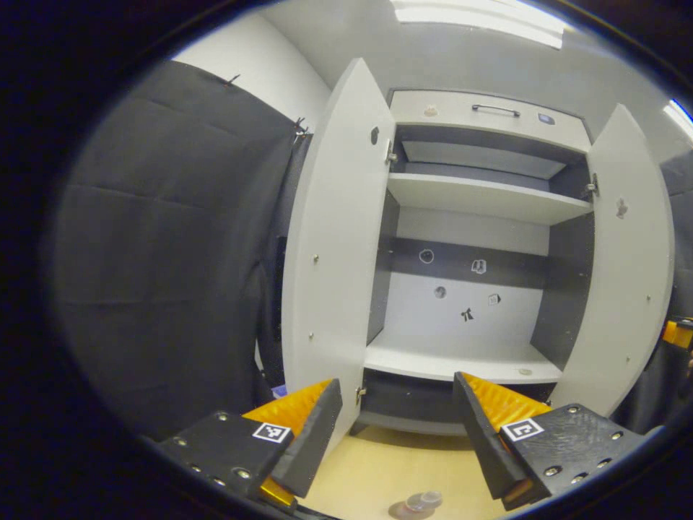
[request] Camera-wise, the cabinet at pixel <483, 238> or the spot at pixel <293, 192>, which is closer?
[reply] The cabinet at pixel <483, 238> and the spot at pixel <293, 192> differ in depth, and the closer of them is the cabinet at pixel <483, 238>.
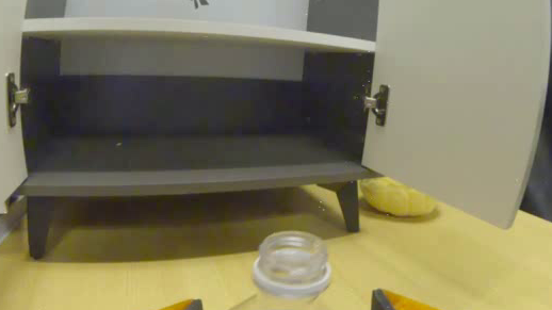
[request] Camera-wise, the wooden table at pixel <106, 286> or the cabinet at pixel <196, 9>, which is closer?
[reply] The wooden table at pixel <106, 286> and the cabinet at pixel <196, 9> differ in depth, and the closer of them is the wooden table.
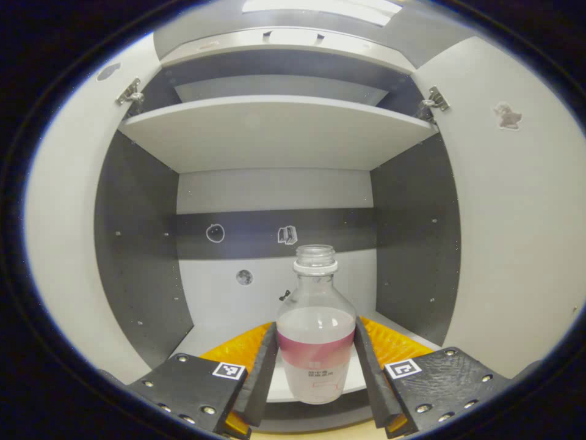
[request] Camera-wise, the bottle at pixel <315, 343> or the cabinet at pixel <418, 245>, which is closer?
[reply] The bottle at pixel <315, 343> and the cabinet at pixel <418, 245> differ in depth, and the closer of them is the bottle.
